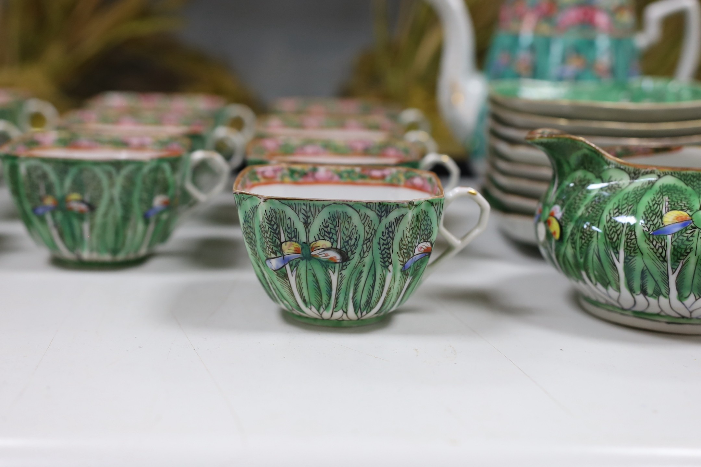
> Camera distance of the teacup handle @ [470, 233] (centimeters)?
43.6cm
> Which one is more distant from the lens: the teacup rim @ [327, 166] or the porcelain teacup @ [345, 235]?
the teacup rim
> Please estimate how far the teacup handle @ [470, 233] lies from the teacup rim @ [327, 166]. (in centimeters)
7.1cm
